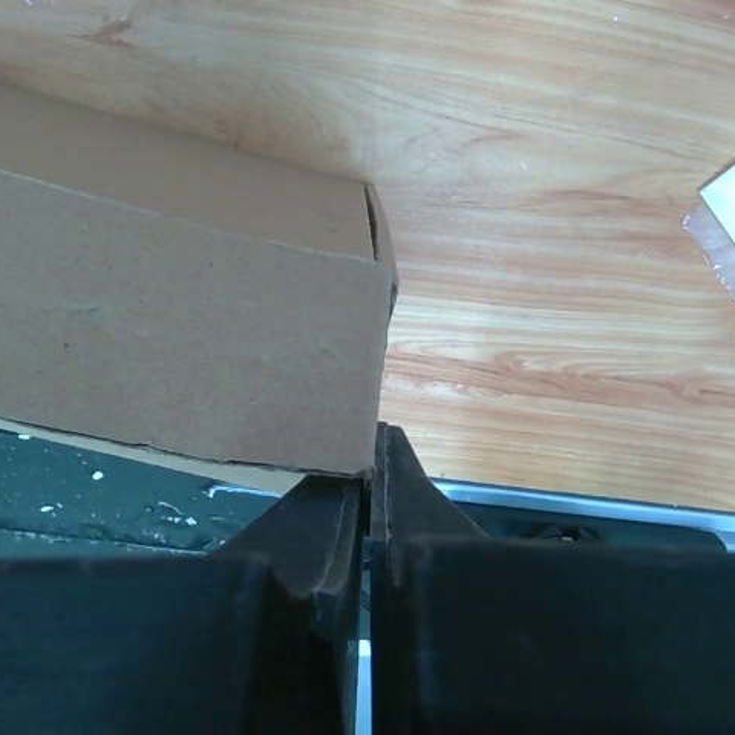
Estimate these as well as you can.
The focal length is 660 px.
**What's the distance from my viewpoint to the box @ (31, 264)? I need it in millimeters. Digits only.**
132

**how far left or right do the fingers have to go to be in line with the box
I need it in millimeters. Digits only. Use signs: + is right.**
-62

